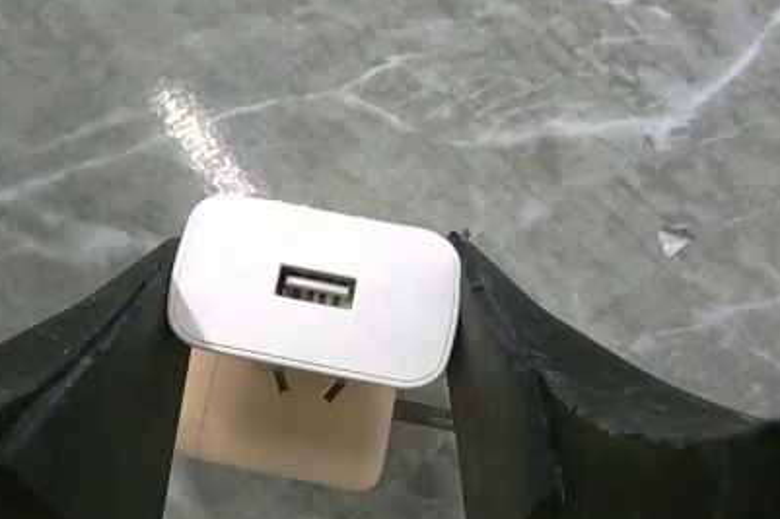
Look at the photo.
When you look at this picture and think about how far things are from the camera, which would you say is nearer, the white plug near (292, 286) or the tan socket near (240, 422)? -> the white plug
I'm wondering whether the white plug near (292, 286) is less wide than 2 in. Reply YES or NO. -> YES
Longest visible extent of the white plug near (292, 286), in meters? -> about 0.045 m
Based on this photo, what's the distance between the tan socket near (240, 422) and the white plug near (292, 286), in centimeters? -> about 6.5 cm
